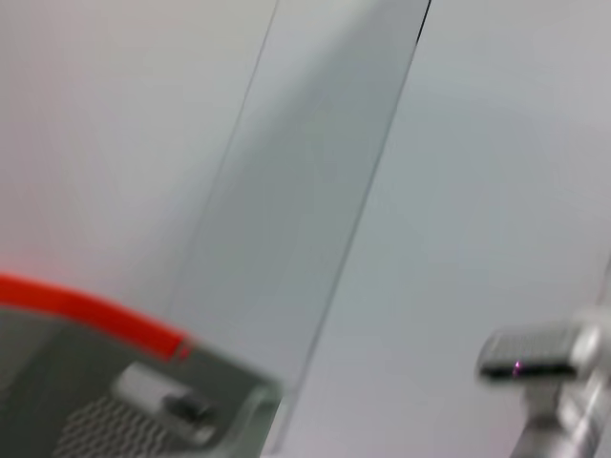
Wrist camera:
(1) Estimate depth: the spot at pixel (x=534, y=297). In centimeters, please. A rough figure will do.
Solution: About 87 cm from the camera.
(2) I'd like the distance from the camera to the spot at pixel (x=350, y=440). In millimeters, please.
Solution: I'd estimate 910 mm.
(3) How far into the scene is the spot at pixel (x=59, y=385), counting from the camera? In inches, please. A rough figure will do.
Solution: Roughly 19 in from the viewpoint.
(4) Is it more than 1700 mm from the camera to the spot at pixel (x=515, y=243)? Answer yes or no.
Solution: no
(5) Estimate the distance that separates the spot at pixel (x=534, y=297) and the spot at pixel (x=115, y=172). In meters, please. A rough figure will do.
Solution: 0.63 m or so.
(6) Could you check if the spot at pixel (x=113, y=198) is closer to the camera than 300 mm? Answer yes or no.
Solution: no
